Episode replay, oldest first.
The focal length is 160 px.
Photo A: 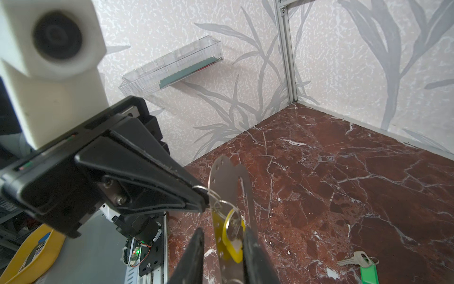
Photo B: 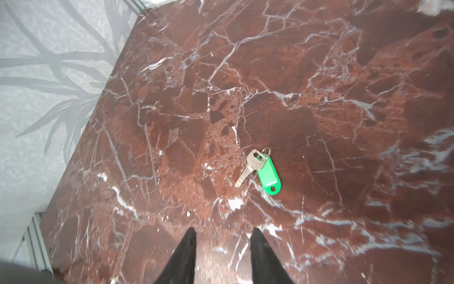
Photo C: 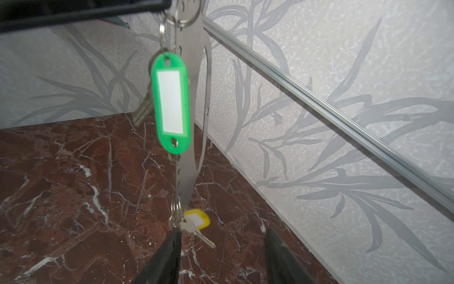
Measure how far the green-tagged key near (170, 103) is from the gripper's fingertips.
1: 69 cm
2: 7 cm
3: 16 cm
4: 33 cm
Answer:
2
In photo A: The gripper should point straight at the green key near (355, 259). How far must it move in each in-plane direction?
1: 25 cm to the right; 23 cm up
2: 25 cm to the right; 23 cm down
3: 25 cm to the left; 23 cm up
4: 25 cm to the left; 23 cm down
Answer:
2
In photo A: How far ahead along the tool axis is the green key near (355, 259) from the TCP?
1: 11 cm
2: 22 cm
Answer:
1
